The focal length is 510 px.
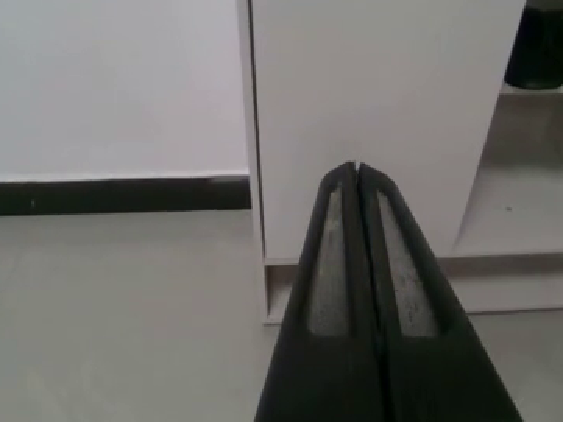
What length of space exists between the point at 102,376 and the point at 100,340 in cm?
5.4

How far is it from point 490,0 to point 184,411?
570 millimetres

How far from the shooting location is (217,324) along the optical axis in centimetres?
73.4

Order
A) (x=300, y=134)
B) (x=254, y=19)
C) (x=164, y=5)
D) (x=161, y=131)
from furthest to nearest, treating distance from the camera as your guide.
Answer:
(x=161, y=131) > (x=164, y=5) > (x=300, y=134) > (x=254, y=19)

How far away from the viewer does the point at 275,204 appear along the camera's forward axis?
55.7 cm

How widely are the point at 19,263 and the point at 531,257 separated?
79.3 cm

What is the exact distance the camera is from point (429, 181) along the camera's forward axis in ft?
1.797

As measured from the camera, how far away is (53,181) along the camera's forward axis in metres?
0.844

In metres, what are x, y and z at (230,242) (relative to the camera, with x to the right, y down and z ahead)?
(-0.081, 0.050, 0.833)

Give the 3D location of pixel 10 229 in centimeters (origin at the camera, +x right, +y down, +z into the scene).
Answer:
(-44.2, 3.0, 86.9)

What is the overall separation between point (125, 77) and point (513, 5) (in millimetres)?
523

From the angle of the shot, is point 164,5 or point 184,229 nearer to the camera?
point 164,5

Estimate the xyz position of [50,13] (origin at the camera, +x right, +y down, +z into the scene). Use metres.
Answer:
(-0.297, -0.256, 0.678)

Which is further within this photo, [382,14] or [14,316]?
[14,316]

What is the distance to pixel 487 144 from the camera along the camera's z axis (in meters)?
0.802

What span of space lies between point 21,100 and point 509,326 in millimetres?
777

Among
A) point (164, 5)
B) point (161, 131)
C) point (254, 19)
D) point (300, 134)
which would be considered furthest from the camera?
point (161, 131)

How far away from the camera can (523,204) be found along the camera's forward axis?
70.7 cm

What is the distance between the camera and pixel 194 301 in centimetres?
76.2

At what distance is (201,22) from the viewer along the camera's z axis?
688 mm

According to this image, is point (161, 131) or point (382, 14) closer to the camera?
point (382, 14)

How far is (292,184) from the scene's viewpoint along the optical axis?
539 mm

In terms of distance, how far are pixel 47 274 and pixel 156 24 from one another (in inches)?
16.16
